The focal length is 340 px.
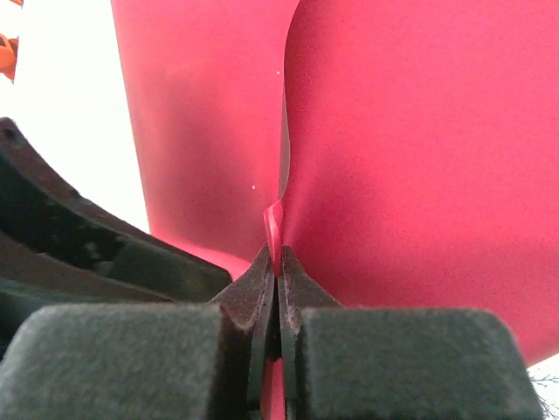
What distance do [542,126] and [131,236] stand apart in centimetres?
18.9

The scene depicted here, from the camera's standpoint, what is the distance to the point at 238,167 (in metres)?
0.215

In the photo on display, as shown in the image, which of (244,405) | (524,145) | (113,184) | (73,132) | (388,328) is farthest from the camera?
(73,132)

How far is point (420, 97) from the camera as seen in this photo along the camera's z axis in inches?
6.79

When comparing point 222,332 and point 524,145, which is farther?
point 524,145

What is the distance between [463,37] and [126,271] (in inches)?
7.50

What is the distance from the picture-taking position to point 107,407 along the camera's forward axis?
0.029 metres

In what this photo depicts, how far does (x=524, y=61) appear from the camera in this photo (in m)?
0.155

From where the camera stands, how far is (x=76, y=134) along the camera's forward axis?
1.352 ft

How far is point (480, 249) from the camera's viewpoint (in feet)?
0.549

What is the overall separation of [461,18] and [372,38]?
4.2 centimetres

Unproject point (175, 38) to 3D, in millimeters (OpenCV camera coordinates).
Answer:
(-69, -112, 223)

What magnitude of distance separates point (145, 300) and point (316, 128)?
120mm

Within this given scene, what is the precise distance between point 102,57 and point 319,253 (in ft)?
1.148

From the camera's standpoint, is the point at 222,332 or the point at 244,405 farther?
the point at 244,405

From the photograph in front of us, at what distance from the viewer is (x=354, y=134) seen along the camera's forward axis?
7.24 inches

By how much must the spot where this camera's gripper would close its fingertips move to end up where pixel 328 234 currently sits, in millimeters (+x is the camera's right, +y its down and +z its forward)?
(27, -5, 36)

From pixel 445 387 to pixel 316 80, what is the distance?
180mm

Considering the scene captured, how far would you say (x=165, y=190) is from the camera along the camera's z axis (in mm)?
237

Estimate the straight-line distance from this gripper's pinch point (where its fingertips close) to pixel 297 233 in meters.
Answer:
0.034

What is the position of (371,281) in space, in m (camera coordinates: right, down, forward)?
(0.049, 0.039, 0.185)

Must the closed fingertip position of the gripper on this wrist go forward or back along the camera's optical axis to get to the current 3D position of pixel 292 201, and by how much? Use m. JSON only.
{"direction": "forward", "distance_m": 0.031}

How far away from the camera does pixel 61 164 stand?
0.435m

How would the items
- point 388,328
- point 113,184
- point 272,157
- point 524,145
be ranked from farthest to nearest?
point 113,184
point 272,157
point 524,145
point 388,328

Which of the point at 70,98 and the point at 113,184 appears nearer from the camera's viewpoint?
the point at 113,184

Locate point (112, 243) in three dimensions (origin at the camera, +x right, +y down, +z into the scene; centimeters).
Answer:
(-7.2, 1.5, 14.5)

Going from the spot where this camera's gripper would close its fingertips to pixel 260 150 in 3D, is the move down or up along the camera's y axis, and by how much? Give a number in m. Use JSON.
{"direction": "up", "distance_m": 0.055}
